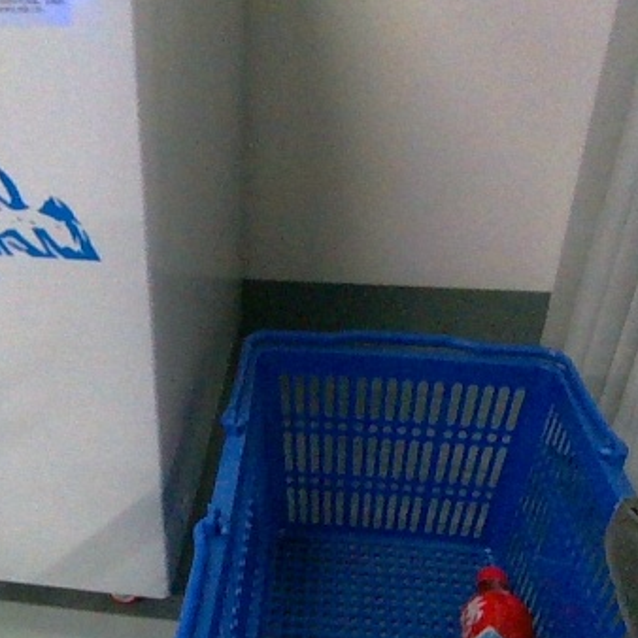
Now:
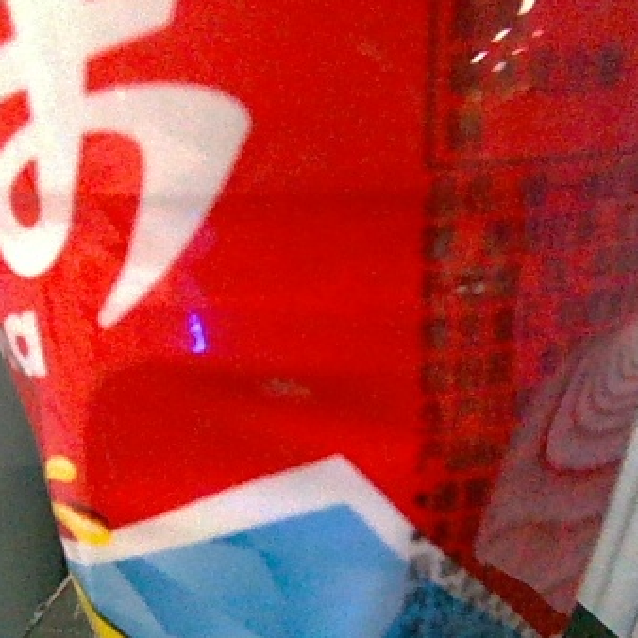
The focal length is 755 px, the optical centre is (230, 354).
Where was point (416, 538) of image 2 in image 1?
out of view
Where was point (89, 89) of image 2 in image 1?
out of view
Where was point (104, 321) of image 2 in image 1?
out of view
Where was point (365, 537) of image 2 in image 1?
out of view
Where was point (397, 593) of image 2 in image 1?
out of view
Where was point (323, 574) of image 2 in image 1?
out of view
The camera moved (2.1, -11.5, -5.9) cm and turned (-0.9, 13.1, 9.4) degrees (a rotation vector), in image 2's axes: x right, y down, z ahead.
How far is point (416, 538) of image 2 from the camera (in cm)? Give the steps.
In image 1: out of view, so can't triangulate
Depth ≈ 5.8 cm
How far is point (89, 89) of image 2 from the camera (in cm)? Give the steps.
In image 1: out of view, so can't triangulate
Depth ≈ 5.1 cm
